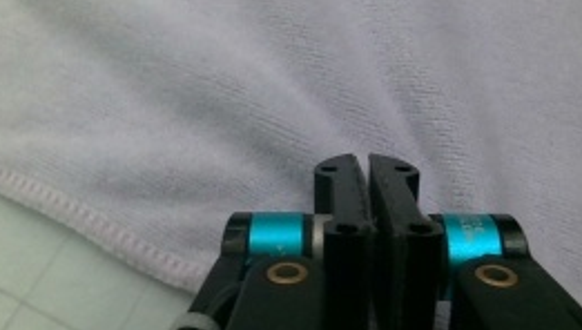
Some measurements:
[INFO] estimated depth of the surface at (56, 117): 134 mm
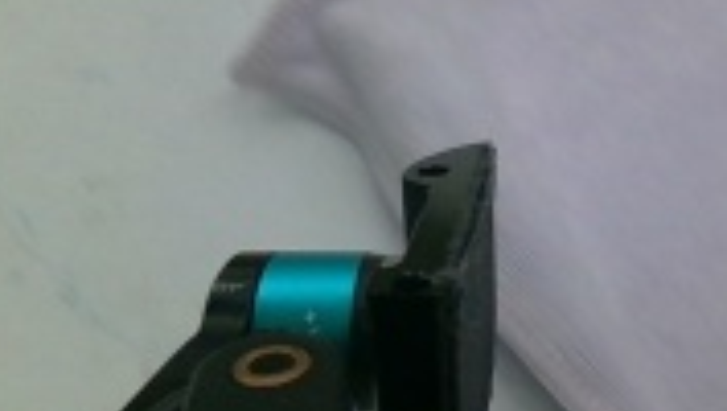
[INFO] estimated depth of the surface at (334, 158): 216 mm
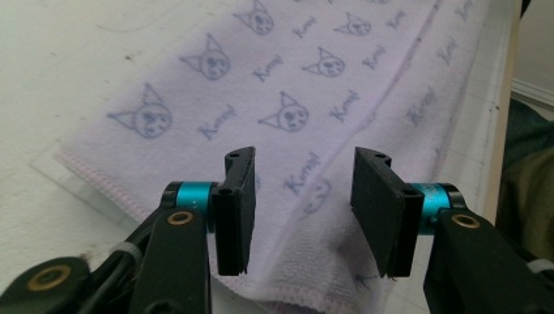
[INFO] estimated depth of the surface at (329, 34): 243 mm
